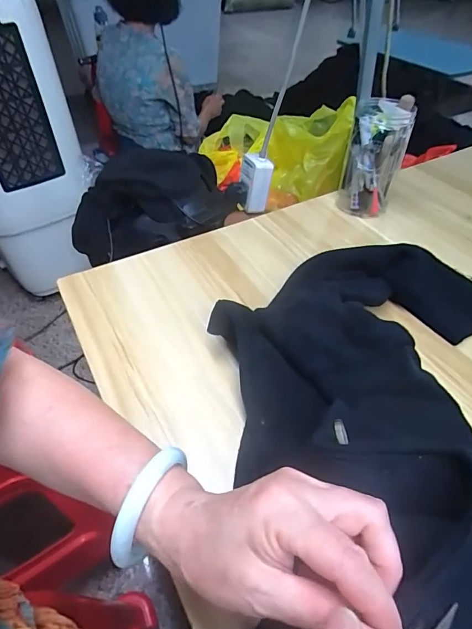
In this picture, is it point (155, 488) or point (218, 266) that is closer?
point (155, 488)

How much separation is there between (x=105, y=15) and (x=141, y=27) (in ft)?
1.776

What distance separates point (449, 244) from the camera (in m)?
0.596

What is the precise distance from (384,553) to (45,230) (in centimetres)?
127.7

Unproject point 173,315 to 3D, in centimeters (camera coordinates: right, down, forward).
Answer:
(-7.7, 0.2, 49.9)

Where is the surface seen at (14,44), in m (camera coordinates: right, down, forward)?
(-0.536, -0.654, 0.980)

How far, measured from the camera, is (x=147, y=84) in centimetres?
133.9

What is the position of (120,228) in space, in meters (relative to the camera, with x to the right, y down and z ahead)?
(-0.229, -0.171, 0.806)

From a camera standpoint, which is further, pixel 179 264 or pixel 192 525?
pixel 179 264

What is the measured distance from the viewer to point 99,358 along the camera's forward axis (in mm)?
451

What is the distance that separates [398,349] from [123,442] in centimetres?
24.6

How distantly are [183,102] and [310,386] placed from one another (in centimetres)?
135.1

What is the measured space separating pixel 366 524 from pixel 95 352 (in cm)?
35.3

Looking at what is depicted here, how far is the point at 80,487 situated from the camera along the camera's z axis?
0.247m

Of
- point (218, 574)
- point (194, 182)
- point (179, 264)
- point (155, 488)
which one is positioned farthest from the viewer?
point (194, 182)

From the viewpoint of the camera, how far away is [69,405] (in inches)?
10.76

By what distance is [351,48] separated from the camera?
89.76 inches

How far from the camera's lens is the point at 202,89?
2.562m

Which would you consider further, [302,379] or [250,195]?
[250,195]

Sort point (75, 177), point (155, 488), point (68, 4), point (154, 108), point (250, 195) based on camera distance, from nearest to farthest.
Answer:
point (155, 488) < point (250, 195) < point (75, 177) < point (154, 108) < point (68, 4)

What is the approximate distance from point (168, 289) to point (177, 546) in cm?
36.4

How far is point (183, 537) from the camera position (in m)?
0.200

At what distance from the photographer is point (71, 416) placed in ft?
0.864
